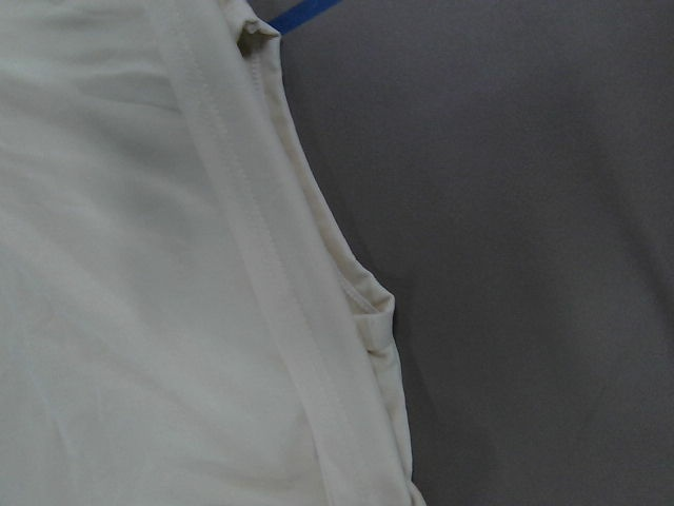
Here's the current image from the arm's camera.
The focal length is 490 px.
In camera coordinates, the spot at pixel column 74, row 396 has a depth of 29.1 centimeters.
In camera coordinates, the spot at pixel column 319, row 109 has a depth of 24.9 centimeters.
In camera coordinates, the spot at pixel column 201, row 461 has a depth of 27.0 centimeters.
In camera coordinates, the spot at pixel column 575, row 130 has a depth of 21.8 centimeters.
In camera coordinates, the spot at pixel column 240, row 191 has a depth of 25.2 centimeters.
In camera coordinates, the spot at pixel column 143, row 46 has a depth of 26.7 centimeters.
